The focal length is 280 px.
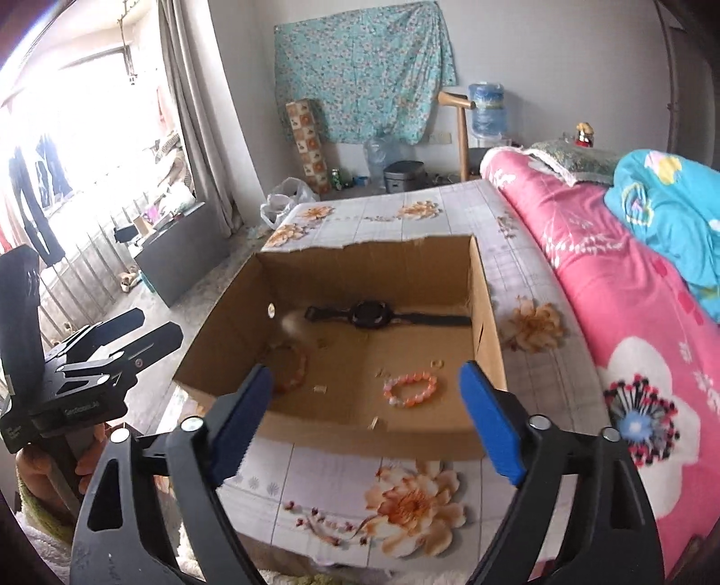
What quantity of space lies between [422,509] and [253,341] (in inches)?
11.48

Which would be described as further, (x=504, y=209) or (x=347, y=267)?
(x=504, y=209)

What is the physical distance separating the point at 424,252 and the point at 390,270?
49 millimetres

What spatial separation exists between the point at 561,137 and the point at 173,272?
2.792 meters

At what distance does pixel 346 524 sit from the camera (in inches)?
7.56

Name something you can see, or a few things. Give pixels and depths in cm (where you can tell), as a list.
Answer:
- box (216, 342): 28.3 cm
- blue blanket (666, 216)

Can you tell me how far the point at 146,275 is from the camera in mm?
1177

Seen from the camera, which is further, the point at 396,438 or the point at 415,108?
the point at 415,108

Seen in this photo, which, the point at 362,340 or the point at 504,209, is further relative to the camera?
the point at 504,209

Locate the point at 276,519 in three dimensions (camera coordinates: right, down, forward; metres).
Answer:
(-0.091, 0.224, 0.198)

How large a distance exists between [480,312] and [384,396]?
0.445 ft

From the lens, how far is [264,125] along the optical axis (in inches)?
62.77

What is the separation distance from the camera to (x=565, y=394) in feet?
0.718

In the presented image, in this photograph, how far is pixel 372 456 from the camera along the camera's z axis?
0.783ft

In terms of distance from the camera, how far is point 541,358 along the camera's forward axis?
0.263m

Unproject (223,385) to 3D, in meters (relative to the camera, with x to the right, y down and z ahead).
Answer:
(-0.173, 0.108, 0.289)

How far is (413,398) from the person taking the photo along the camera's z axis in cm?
27.3

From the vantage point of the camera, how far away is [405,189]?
1.638 metres
